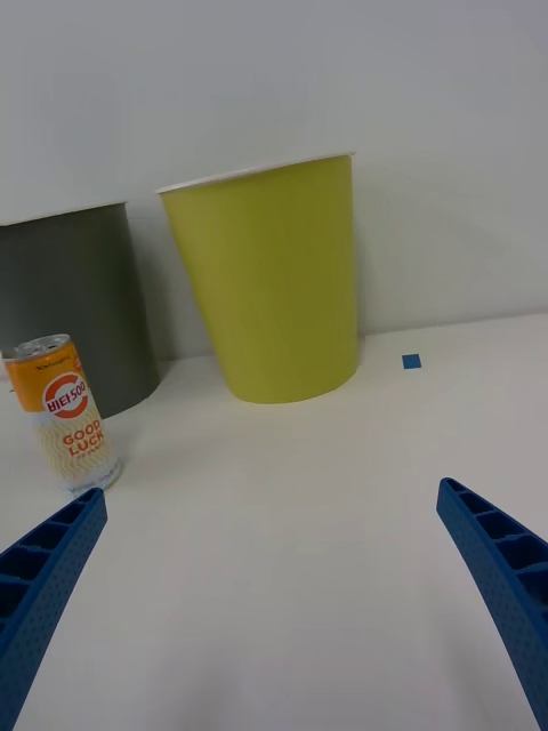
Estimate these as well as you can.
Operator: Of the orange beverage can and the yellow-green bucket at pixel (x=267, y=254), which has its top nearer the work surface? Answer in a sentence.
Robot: It's the orange beverage can.
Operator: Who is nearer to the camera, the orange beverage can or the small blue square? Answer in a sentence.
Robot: The orange beverage can is nearer the lens.
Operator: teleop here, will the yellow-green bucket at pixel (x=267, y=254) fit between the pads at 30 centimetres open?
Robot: yes
